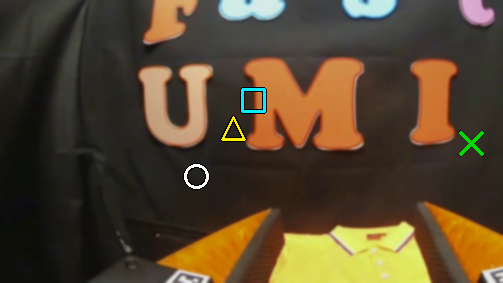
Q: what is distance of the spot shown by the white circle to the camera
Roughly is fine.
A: 1.04 meters
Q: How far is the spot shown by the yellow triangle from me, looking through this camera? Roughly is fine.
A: 0.96 meters
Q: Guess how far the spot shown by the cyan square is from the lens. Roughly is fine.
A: 0.93 meters
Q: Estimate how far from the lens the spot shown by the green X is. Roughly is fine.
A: 0.77 meters
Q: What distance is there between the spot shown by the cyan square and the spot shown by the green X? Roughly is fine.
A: 0.79 meters
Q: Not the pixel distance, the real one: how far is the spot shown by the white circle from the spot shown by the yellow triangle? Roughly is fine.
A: 0.26 meters
